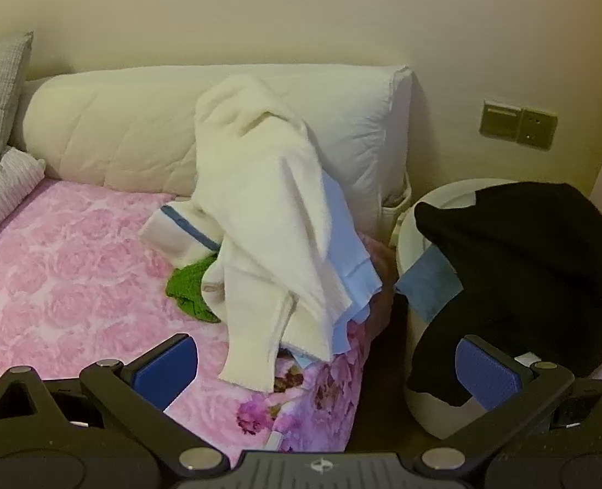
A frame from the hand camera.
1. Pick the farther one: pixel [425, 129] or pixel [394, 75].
pixel [425, 129]
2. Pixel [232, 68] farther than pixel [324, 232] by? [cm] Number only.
23.4
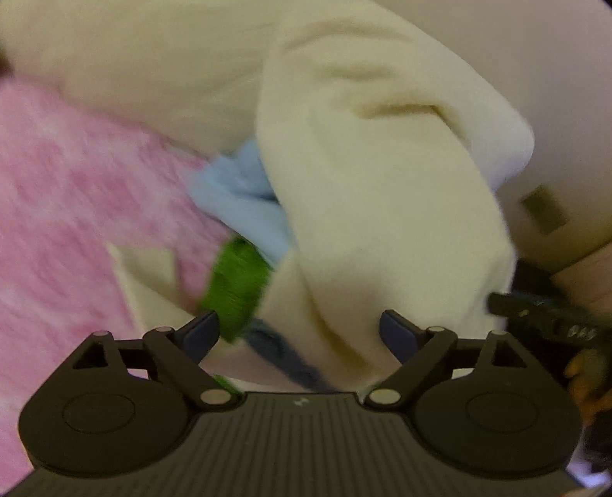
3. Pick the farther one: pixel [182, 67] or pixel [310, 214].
pixel [182, 67]
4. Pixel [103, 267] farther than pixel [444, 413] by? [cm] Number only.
20.1
